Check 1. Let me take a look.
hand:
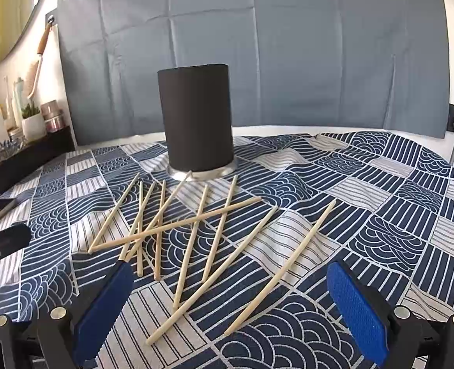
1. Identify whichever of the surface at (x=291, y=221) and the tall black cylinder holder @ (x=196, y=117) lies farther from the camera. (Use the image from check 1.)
The tall black cylinder holder @ (x=196, y=117).
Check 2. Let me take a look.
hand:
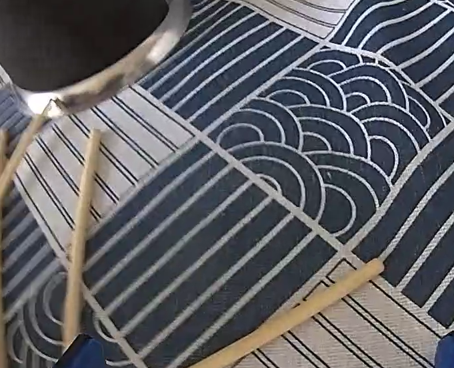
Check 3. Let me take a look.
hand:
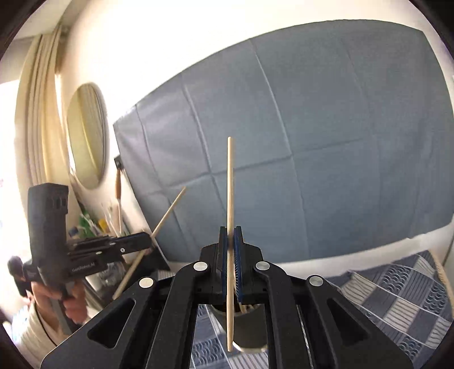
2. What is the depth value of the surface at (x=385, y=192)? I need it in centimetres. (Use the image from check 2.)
Approx. 13.6 centimeters.
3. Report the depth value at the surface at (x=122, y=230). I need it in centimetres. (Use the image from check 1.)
Approx. 24.7 centimeters.
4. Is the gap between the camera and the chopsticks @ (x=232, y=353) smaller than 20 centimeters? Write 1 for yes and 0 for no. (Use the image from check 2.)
1
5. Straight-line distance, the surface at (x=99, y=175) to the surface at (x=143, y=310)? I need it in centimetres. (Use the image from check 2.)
Approx. 6.6 centimeters.
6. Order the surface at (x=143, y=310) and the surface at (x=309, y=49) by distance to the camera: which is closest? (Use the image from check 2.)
The surface at (x=143, y=310).
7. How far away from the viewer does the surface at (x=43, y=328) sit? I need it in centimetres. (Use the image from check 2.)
Approx. 14.1 centimeters.
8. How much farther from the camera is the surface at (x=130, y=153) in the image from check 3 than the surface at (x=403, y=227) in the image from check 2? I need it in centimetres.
44.0 centimeters.
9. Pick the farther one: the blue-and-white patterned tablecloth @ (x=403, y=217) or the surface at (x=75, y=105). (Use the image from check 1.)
The surface at (x=75, y=105).
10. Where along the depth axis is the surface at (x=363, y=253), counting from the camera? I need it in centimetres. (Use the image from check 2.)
Approx. 12.6 centimeters.
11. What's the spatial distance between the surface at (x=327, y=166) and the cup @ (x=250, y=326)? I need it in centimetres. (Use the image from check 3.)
Approx. 35.2 centimeters.
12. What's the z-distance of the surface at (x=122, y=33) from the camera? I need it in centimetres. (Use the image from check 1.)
Approx. 50.5 centimeters.
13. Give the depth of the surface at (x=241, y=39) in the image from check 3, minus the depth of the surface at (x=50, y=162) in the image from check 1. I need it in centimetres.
-23.3 centimeters.
